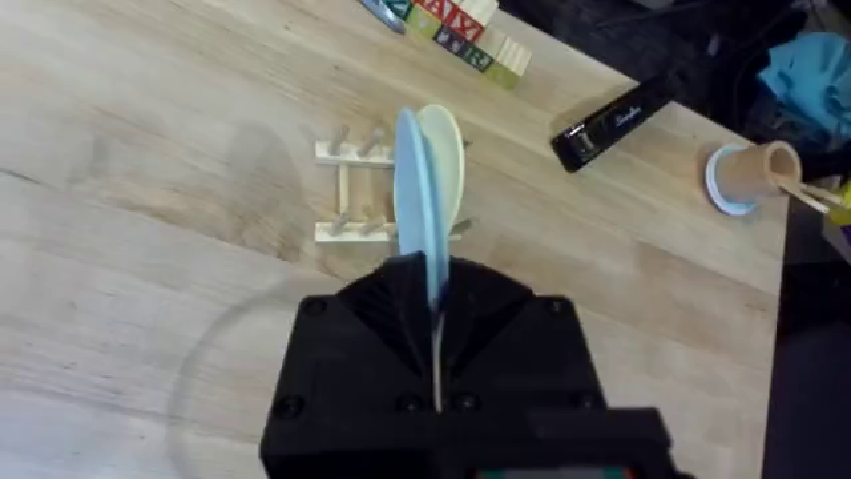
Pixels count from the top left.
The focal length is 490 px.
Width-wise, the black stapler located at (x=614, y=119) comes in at 3.3 centimetres.
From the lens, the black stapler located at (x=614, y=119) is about 45.0 centimetres away.
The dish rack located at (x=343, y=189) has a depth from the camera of 40.9 centimetres.
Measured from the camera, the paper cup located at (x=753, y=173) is 51.1 centimetres away.
